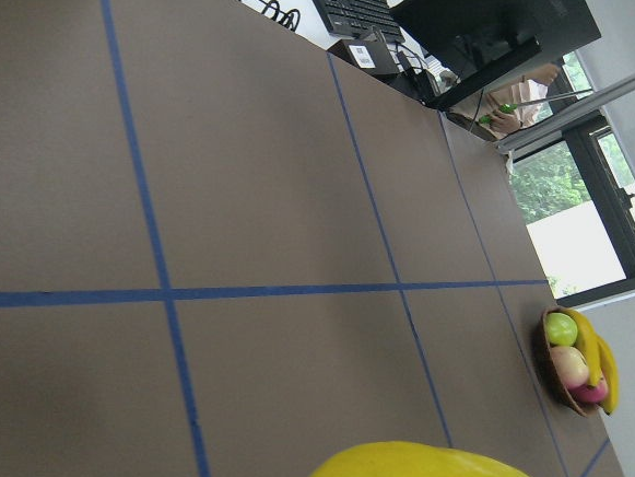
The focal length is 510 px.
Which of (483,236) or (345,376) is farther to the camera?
(483,236)

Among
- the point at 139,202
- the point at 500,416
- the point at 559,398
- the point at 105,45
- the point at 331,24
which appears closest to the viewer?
the point at 139,202

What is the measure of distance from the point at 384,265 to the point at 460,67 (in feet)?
2.510

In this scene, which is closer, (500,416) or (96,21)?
(96,21)

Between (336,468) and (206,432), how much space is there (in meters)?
0.240

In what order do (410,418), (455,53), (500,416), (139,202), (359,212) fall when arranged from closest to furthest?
(139,202) → (410,418) → (359,212) → (500,416) → (455,53)

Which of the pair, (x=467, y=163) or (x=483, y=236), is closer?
(x=483, y=236)

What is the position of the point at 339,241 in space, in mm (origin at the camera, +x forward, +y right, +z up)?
(646, 28, -4)

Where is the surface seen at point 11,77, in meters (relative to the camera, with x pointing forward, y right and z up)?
(0.380, -0.232, 0.122)

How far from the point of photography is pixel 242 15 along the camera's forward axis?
2.182ft

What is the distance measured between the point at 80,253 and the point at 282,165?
0.959 feet

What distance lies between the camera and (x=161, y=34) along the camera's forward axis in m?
0.529

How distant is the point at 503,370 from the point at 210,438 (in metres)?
0.655

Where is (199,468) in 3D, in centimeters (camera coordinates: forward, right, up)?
(38.1, -9.0, -17.5)

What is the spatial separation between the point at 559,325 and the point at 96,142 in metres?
0.982

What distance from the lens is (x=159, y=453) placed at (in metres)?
0.360

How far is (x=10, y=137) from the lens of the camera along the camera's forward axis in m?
0.362

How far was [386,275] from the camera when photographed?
70.8cm

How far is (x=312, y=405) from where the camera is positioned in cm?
49.8

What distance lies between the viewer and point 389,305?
68.4 centimetres

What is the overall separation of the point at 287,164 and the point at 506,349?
1.937 feet

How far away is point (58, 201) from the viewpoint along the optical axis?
1.222 feet

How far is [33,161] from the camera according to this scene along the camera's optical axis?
36.9cm
